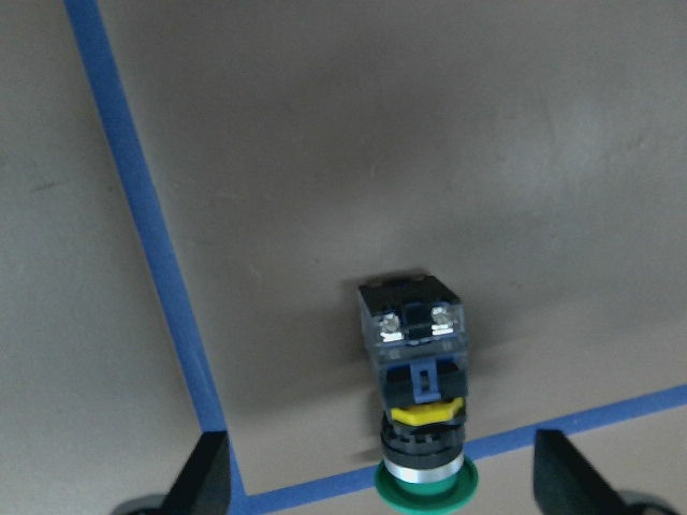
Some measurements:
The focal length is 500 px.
From this vantage point, how far off is the point at [615, 175] (cm)? Reply in plain English.
Somewhere near 18.9 cm.

Distance of the point at [559, 323] relative to the point at [615, 175] (cm)? Reply in plain English.
Somewhere around 6.1 cm.

How much more distant from the viewpoint is the point at [69, 417] than the point at [16, 43] (cm)? Reply in plain English.
The point at [69, 417] sits 2.9 cm further back.

Let me know the depth of the point at [192, 427]. Use cm. Reply in plain English.
Approximately 19.3 cm.

how far away is the point at [559, 323] from the camera in this shot
Use cm. Reply in plain English.
That's 20.0 cm.

Is the camera more than 40 cm away from the point at [469, 87]? True or false?
false

